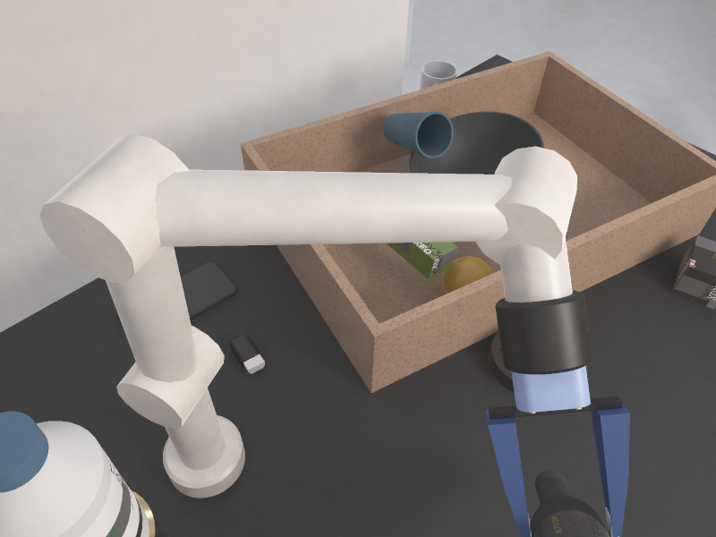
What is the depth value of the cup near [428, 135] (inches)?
36.2
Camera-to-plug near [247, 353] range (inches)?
30.0
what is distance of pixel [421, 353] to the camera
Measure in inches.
29.2
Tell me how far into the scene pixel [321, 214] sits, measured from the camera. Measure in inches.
15.6
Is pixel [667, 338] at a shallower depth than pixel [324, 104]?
Yep
